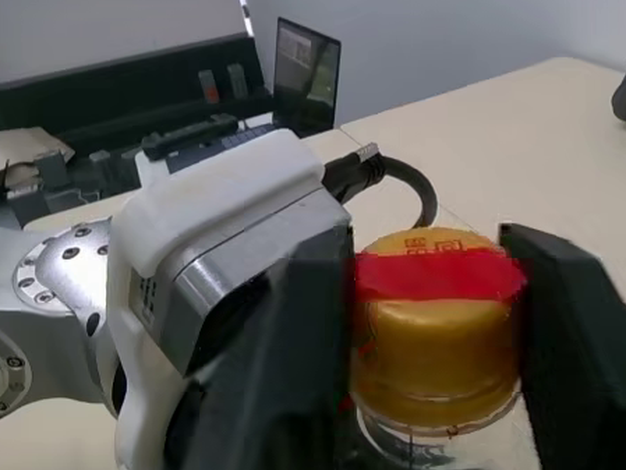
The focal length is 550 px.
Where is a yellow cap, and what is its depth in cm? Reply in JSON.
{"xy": [432, 338], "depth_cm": 7.9}
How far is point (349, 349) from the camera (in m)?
0.071
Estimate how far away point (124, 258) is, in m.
0.108
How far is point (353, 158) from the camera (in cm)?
14.9
